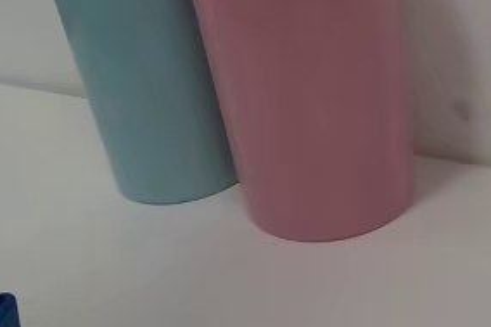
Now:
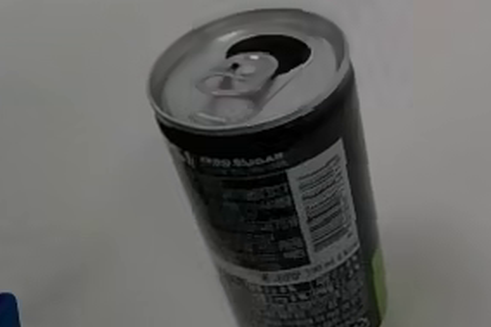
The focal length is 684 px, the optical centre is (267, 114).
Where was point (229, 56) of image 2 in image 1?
out of view
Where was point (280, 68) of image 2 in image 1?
out of view
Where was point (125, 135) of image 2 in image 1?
out of view
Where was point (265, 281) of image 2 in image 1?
out of view
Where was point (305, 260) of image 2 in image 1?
out of view
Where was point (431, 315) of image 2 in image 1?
out of view
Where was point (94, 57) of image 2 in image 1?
out of view
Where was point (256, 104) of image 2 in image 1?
out of view
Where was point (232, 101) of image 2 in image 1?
out of view
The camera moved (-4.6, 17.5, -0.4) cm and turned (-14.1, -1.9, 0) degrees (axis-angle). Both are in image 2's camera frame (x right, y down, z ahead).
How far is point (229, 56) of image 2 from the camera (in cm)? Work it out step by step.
In image 1: out of view, so can't triangulate
Estimated depth ≈ 17.9 cm
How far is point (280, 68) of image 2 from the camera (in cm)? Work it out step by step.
In image 1: out of view, so can't triangulate
Estimated depth ≈ 17.1 cm
